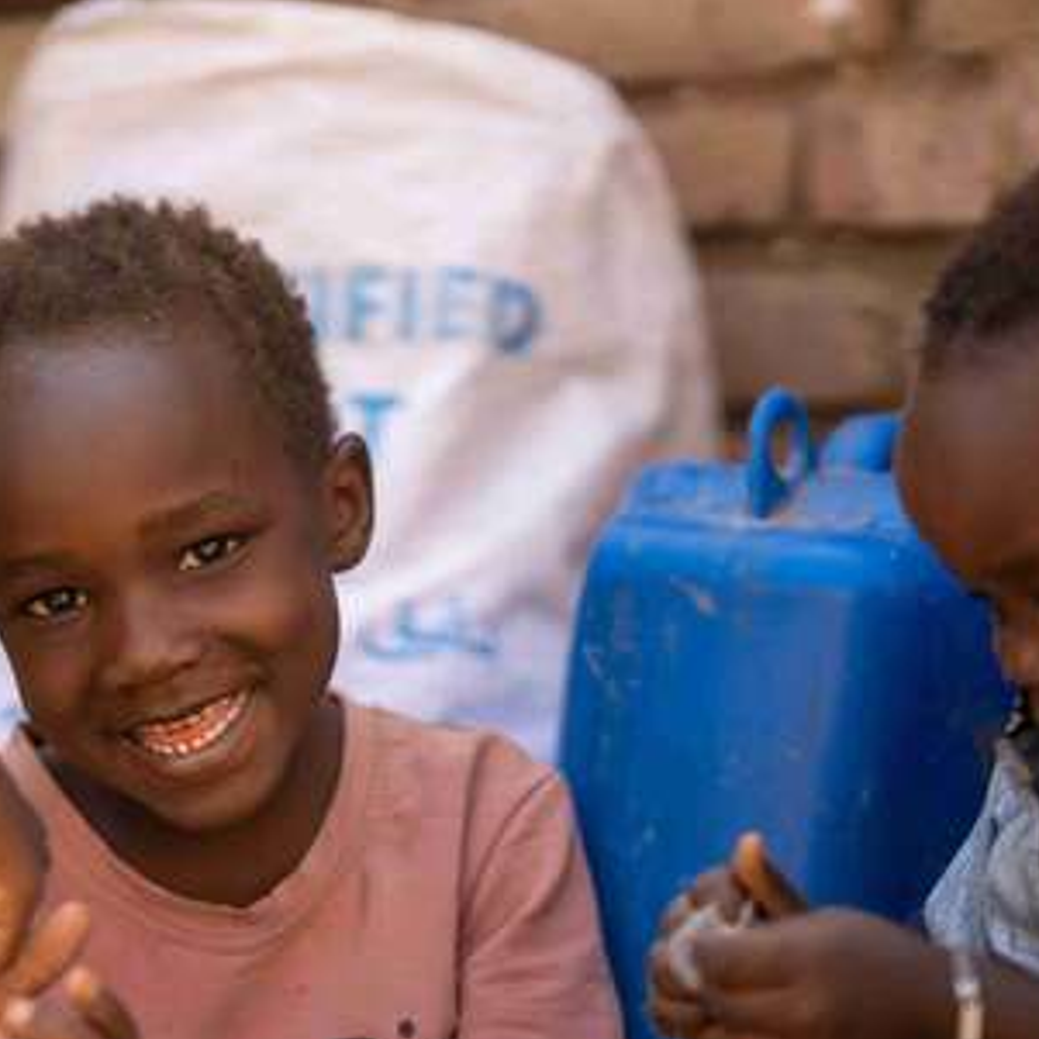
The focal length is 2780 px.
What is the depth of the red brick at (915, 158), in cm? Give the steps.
Opposite edges: (805, 148), (1003, 148)
True span: about 20.0 cm
Span in pixels = 1003 - 805 = 198 px
Distance from the camera = focal length * true span / span in pixels = 2780 * 20.0 / 198 = 280.8 cm
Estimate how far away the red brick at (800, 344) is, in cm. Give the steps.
Opposite edges: (711, 331), (915, 331)
True span: about 21.3 cm
Span in pixels = 915 - 711 = 204 px
Distance from the camera = focal length * true span / span in pixels = 2780 * 21.3 / 204 = 290.3 cm
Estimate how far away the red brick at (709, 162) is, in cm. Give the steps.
Opposite edges: (648, 136), (797, 136)
True span: about 15.7 cm
Span in pixels = 797 - 648 = 149 px
Distance from the camera = focal length * true span / span in pixels = 2780 * 15.7 / 149 = 292.9 cm
